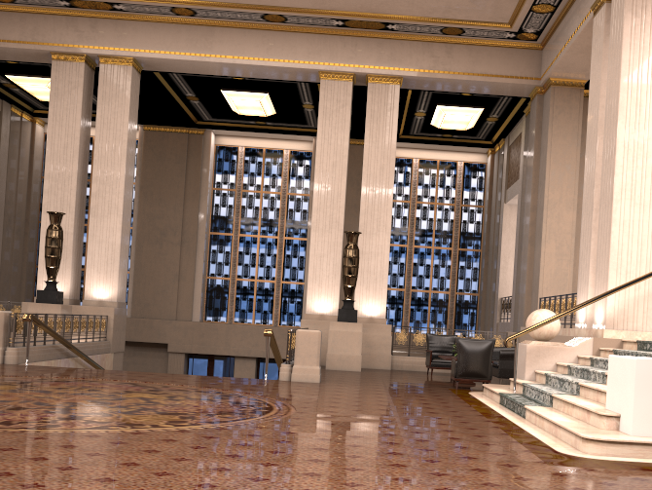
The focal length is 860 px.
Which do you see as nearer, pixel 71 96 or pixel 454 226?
pixel 71 96

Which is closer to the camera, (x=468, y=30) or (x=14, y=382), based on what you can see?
(x=14, y=382)

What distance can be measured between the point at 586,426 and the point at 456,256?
18.3 m

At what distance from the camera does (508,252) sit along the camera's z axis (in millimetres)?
23266

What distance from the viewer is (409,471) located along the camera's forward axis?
18.5ft

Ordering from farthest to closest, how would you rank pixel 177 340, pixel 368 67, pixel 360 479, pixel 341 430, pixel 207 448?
pixel 177 340
pixel 368 67
pixel 341 430
pixel 207 448
pixel 360 479

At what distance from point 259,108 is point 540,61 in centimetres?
749

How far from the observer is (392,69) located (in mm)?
18791

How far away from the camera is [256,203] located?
2628 cm

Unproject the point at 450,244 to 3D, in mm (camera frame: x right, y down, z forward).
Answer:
(3769, -31, 25931)

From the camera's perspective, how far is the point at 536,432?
822 cm

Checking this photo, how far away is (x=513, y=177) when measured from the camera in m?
22.6

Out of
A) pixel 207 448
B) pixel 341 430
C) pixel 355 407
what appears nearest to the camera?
pixel 207 448

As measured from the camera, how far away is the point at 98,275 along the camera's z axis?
1882cm

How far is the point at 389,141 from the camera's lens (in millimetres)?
18833

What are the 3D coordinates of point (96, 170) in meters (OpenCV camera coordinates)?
(-4.91, -1.57, 19.03)

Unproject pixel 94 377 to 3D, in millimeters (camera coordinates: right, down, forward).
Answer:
(-3146, 1812, 11839)

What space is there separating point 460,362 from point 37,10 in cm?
1214

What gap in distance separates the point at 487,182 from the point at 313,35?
897 centimetres

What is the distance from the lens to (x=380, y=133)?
18.9 metres

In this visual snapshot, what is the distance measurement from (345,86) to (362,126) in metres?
4.92

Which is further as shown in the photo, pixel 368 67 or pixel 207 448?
pixel 368 67

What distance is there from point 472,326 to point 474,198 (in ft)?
12.8
